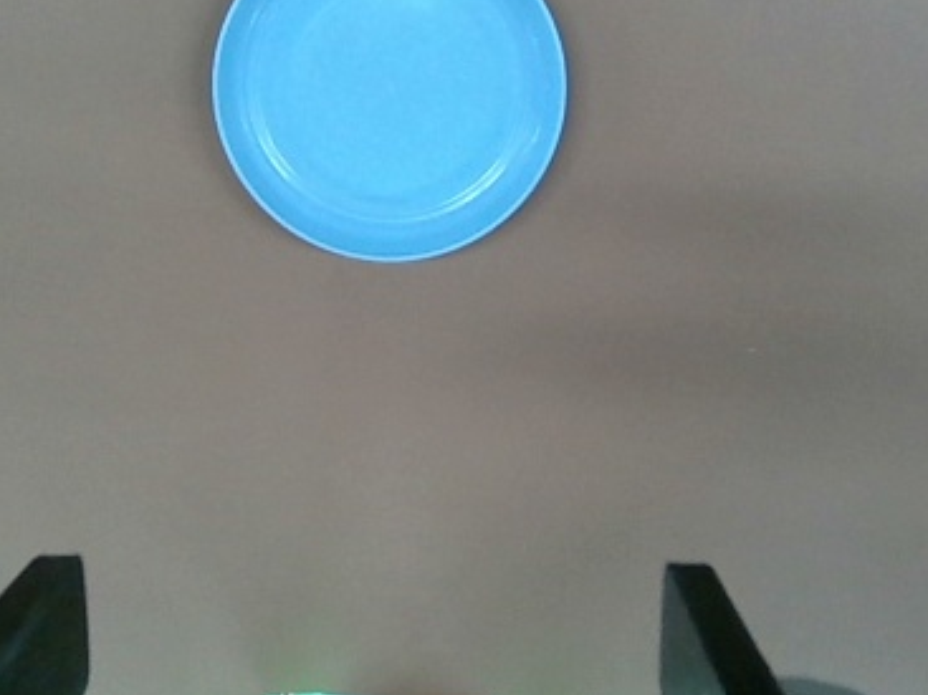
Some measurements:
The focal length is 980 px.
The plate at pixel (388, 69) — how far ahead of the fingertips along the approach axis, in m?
0.419 meters
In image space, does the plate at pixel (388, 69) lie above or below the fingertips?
above
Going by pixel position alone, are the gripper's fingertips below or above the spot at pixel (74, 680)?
above
